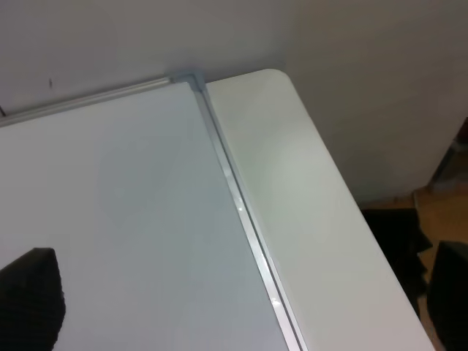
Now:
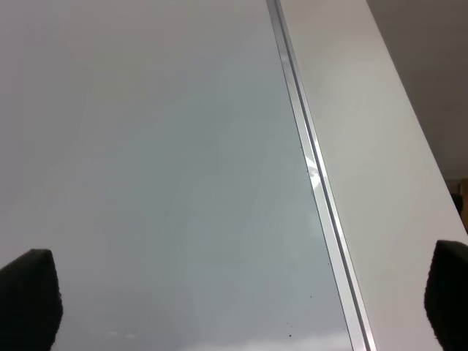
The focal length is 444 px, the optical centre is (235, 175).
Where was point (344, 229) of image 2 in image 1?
out of view
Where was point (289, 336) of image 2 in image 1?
out of view
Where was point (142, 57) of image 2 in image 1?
[81, 192]
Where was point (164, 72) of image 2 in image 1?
[107, 206]
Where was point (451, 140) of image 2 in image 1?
[396, 162]
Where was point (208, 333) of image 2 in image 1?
out of view
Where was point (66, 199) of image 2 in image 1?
out of view
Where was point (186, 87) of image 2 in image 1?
[133, 219]
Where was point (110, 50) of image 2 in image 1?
[47, 190]
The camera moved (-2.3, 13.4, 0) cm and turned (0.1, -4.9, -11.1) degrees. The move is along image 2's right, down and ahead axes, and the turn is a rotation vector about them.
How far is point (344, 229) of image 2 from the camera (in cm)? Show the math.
In image 1: out of view, so can't triangulate
Depth by eye ≈ 40.4 cm
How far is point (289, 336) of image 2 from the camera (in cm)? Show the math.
In image 1: out of view, so can't triangulate
Depth by eye ≈ 34.7 cm
